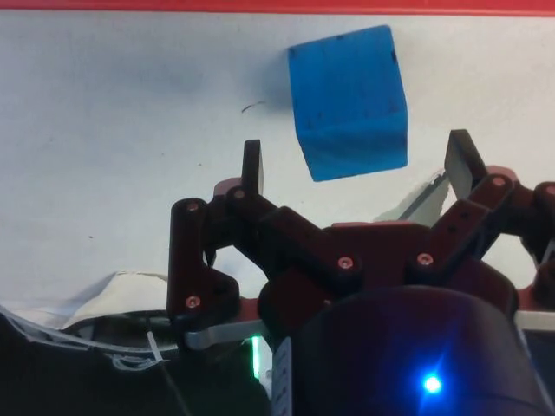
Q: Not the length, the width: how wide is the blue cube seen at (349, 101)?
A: About 4.9 cm.
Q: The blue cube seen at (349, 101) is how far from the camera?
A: About 23.6 cm.
